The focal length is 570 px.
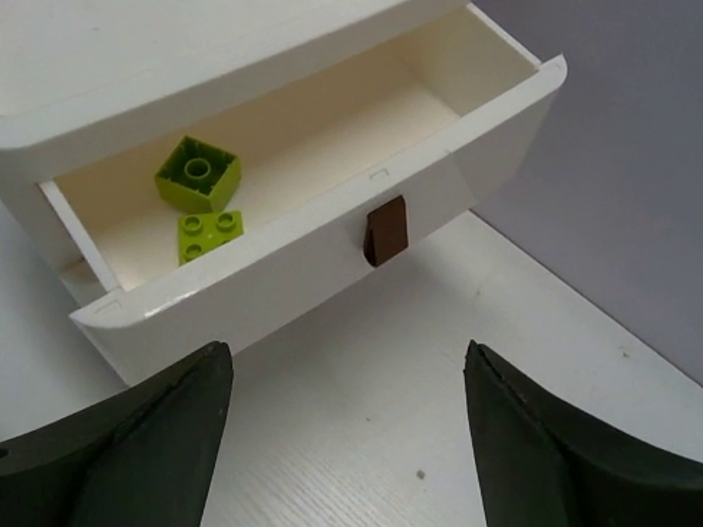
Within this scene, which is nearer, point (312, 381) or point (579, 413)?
point (579, 413)

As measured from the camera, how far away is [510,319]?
0.47 meters

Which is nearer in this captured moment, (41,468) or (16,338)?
(41,468)

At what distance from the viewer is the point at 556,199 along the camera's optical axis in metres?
0.45

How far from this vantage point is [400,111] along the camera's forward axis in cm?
36.0

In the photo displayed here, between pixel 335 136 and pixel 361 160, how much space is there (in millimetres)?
23

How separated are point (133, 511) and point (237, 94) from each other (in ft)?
0.68

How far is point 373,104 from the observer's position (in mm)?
361

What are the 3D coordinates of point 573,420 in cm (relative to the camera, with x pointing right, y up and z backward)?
(3.7, -2.6, -9.2)

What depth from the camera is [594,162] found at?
40.6cm

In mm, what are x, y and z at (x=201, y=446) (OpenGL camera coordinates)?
(-33, -41, -124)

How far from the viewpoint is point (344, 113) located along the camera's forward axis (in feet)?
1.16

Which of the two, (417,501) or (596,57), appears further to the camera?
(417,501)

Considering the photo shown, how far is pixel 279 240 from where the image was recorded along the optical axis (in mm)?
230

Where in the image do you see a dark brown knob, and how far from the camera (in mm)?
[384,228], 266 mm

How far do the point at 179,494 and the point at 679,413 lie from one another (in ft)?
1.48

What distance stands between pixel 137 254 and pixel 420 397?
24.2 cm

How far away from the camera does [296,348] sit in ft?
1.46
